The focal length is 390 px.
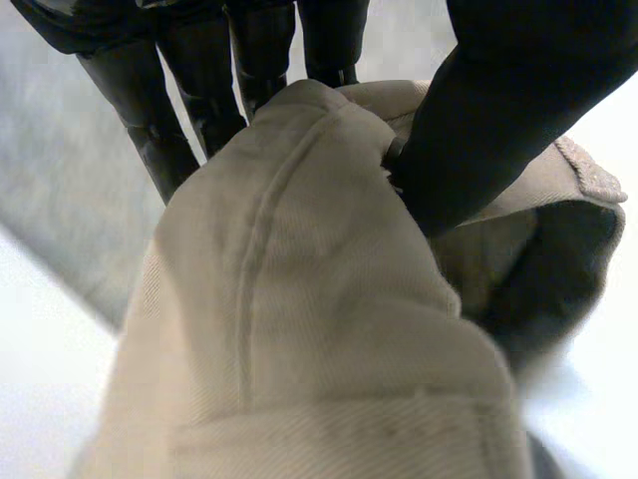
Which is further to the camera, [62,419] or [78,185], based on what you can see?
[78,185]

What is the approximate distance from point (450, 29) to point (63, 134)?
0.515 meters

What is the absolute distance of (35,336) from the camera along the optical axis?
0.391 meters

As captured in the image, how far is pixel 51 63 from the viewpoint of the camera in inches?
17.03

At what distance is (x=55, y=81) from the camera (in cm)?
43.7

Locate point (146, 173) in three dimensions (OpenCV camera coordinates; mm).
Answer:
(-213, -86, 478)

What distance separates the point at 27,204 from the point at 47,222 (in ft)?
0.093

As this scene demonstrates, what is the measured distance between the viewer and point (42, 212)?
458 mm

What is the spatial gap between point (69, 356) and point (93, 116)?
271mm

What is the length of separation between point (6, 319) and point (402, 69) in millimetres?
543

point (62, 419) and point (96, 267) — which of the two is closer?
point (62, 419)

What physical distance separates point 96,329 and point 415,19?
0.572 meters

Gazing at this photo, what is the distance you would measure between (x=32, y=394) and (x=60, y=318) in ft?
0.270

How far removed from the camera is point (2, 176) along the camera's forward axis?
0.442 m

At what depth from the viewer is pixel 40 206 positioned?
457 millimetres

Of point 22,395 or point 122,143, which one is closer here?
point 22,395

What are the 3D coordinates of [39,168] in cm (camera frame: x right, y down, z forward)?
(-32.5, -8.7, 44.9)

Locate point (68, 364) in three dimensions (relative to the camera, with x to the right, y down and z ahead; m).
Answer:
(-0.262, 0.127, 0.403)

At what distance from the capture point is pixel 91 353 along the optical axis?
0.435 metres

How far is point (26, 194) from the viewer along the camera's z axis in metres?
0.451

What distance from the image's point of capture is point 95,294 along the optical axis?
1.606ft
